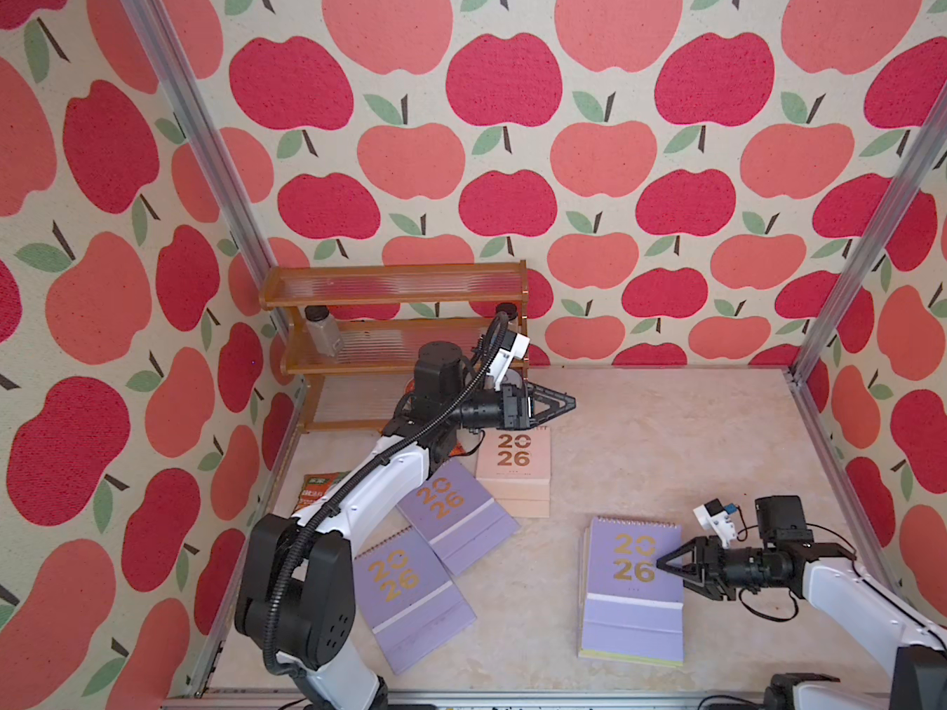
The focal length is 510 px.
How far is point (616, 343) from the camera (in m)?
1.229
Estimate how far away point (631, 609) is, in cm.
80.2
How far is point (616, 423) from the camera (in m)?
1.130
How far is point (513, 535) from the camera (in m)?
0.960
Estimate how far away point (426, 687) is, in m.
0.808
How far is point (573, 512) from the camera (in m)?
0.999
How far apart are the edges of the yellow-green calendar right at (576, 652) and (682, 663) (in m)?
0.163
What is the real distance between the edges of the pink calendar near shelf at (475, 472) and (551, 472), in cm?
15.3
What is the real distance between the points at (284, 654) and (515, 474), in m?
0.600
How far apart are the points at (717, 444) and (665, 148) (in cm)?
58.7
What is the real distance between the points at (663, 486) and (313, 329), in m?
0.754
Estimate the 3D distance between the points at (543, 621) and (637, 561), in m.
0.189
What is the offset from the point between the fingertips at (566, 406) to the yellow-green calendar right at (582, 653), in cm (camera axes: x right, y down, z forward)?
2.8, 38.3, 3.4
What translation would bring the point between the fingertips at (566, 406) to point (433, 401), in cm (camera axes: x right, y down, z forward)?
-17.9, -0.4, -9.3
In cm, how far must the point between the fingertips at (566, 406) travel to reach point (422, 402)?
21.3
